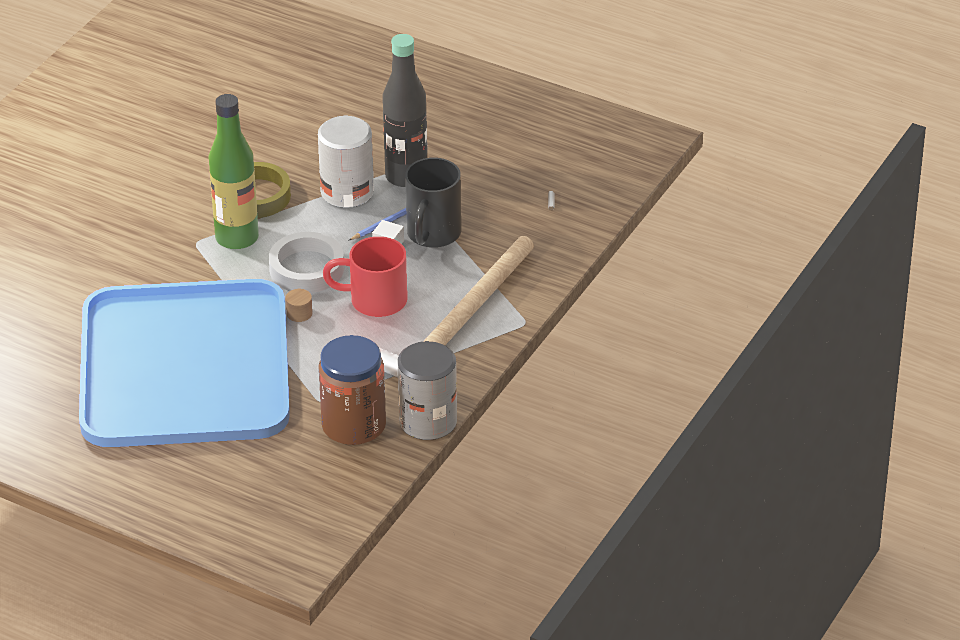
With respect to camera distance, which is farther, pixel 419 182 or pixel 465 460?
pixel 465 460

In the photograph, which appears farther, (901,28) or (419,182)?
(901,28)

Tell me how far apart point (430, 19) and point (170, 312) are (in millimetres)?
1810

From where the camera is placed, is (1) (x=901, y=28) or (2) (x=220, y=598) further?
(1) (x=901, y=28)

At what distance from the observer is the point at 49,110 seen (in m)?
4.487

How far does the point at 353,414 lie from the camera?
391.3cm

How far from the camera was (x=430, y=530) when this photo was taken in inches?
189.77

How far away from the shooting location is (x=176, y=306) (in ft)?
13.629

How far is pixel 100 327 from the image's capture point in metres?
4.123

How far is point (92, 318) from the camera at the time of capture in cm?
413.7

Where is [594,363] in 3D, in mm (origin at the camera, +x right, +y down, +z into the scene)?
(188, 71, 5109)

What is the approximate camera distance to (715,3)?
587.1cm

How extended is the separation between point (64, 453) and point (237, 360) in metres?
0.270

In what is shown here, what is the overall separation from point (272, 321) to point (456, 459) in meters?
0.872

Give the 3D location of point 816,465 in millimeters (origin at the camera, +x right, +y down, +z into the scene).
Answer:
(466, 201, 4305)

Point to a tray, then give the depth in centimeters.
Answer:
(183, 363), 406.8 centimeters

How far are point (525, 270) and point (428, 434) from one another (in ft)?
1.183

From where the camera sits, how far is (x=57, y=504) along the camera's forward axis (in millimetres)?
3878
